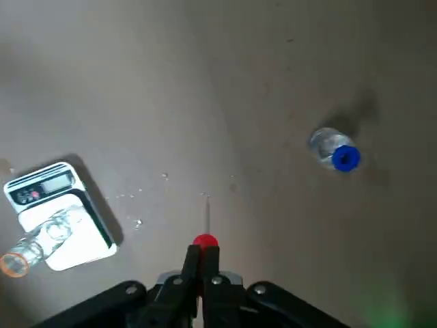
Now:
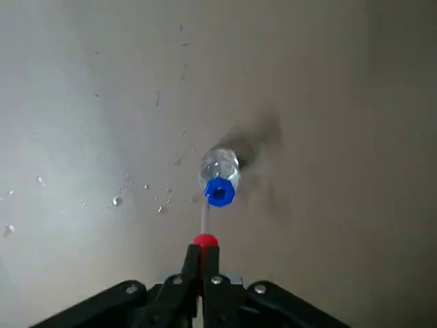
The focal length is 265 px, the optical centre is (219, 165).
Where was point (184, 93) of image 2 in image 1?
[289, 83]
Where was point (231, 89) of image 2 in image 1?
[331, 74]
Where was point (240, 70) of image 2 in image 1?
[338, 56]
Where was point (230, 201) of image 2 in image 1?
[355, 166]
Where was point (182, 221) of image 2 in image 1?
[290, 200]
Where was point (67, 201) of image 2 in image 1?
[189, 192]
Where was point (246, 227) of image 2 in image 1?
[349, 199]
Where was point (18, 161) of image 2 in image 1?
[149, 162]
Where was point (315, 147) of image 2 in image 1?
[411, 116]
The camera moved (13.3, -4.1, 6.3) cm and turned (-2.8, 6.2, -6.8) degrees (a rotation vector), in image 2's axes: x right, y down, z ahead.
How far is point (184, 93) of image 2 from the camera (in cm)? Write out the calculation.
In image 1: (289, 83)
Lens distortion: small
Corrected for the turn = (289, 83) rotated by (2.8, -6.2, 6.8) degrees = (270, 78)
Parallax in x = 270 − 184 = 86 px
Pixels from centre = 270 − 219 = 51 px
Depth = (focal length × move right − pixels from centre × move ahead) / parallax = (265 × 13.3 − 51 × 6.3) / 86 = (3524.5 − 321.3) / 86 = 3203.2 / 86 = 37.2 cm
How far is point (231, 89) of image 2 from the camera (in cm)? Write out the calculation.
In image 1: (331, 74)
Lens distortion: small
Corrected for the turn = (331, 74) rotated by (2.8, -6.2, 6.8) degrees = (310, 75)
Parallax in x = 310 − 231 = 79 px
Pixels from centre = 310 − 219 = 91 px
Depth = (focal length × move right − pixels from centre × move ahead) / parallax = (265 × 13.3 − 91 × 6.3) / 79 = (3524.5 − 573.3) / 79 = 2951.2 / 79 = 37.4 cm
